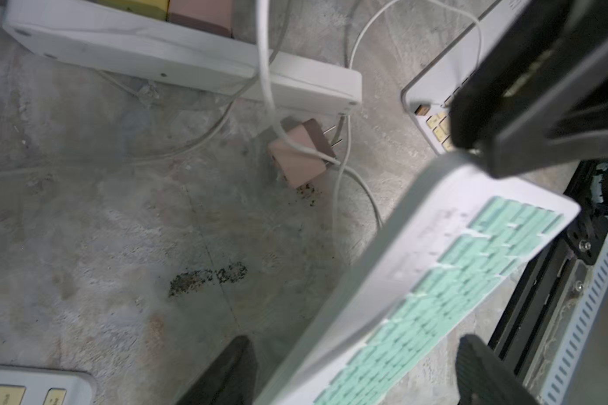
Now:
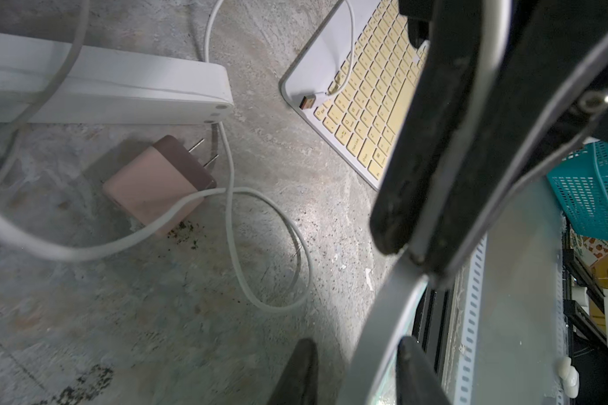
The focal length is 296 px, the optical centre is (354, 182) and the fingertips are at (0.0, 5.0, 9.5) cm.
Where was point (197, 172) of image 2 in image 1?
[326, 148]
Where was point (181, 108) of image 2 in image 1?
[325, 100]
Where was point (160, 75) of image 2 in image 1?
[316, 74]
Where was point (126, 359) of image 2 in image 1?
[256, 266]
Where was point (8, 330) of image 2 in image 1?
[204, 220]
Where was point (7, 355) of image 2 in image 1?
[200, 234]
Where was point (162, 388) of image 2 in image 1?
[271, 296]
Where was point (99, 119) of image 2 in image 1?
[275, 100]
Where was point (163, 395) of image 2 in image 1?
[271, 301]
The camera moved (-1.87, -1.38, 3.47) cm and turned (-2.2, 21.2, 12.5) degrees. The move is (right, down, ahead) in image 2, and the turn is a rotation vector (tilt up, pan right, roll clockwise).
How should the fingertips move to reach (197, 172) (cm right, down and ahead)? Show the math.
In image 1: (326, 148)
Lens distortion: small, but non-square pixels can throw off triangulation
Depth by eye ≈ 18.6 cm
Right of the camera = (x - centre x) * depth / focal length = (197 - 354) * 18.6 / 296 = -9.9 cm
Down from the camera = (y - centre y) * depth / focal length = (172 - 182) * 18.6 / 296 = -0.6 cm
From the fingertips = (right, down, depth) - fingertips = (-9.9, -0.6, 18.6) - (0.0, 5.0, 9.5) = (-9.9, -5.6, 9.1) cm
Between the fingers? no
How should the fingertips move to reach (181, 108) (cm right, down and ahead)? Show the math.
In image 1: (325, 100)
Lens distortion: small
Without the rotation = (325, 100) rotated by (2.2, -21.2, -12.5) degrees = (182, 99)
Shift in y = 99 - 108 = -9 px, too small to triangulate
Depth by eye ≈ 18.0 cm
Right of the camera ≈ -10.6 cm
Down from the camera ≈ -4.3 cm
From the fingertips = (right, down, depth) - fingertips = (-10.6, -4.3, 18.0) - (0.0, 5.0, 9.5) = (-10.6, -9.3, 8.5) cm
Between the fingers? no
